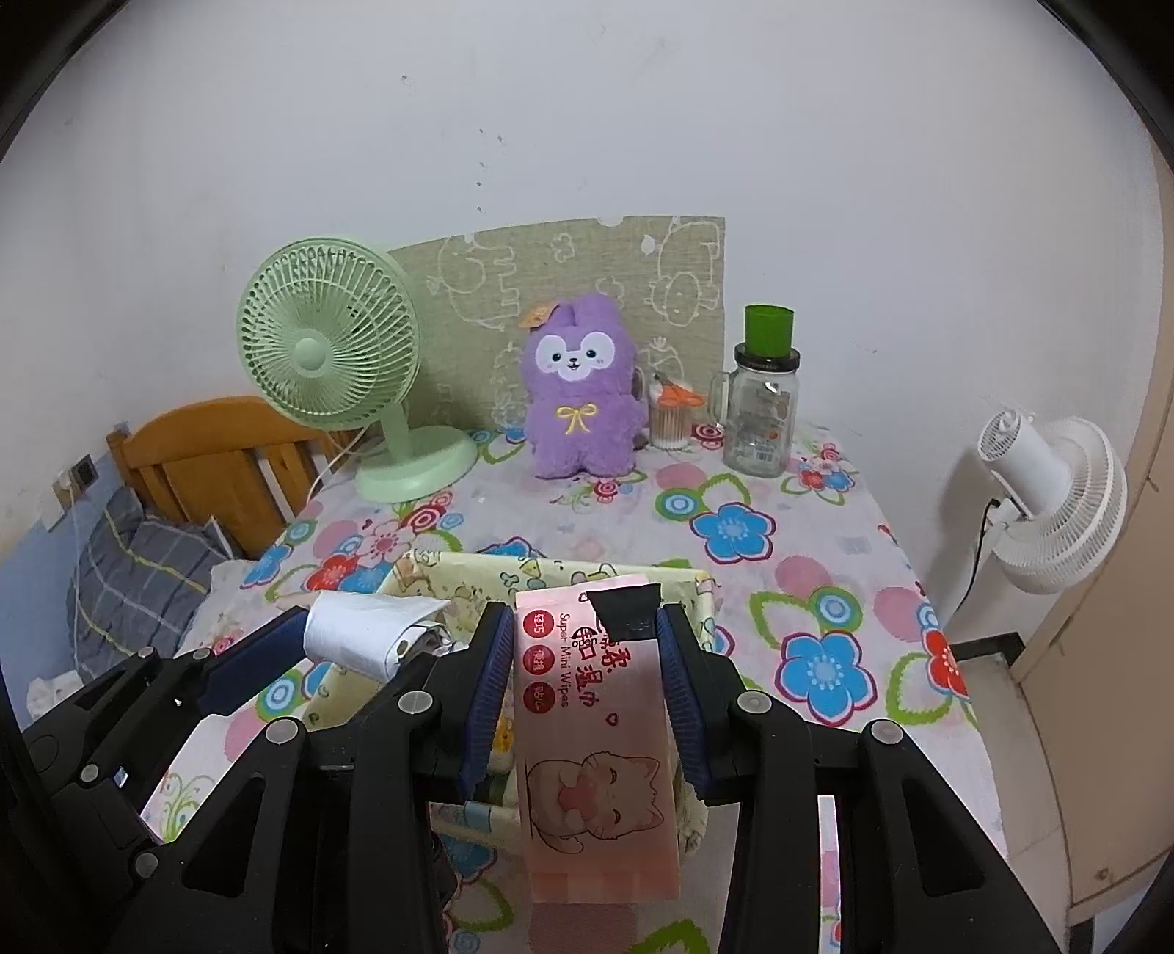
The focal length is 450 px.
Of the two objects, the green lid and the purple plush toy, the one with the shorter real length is the green lid.
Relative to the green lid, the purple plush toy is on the left in the image.
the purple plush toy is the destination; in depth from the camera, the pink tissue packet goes farther
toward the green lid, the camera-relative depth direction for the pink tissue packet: farther
